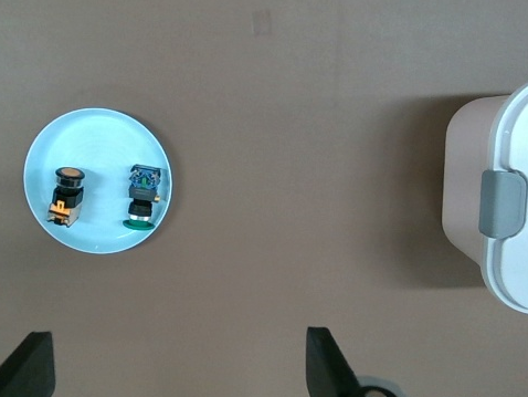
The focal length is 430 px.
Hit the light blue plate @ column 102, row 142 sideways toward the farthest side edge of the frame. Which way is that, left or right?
right
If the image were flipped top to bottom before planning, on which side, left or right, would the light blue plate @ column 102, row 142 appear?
left
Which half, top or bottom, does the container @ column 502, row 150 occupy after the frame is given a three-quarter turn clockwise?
top
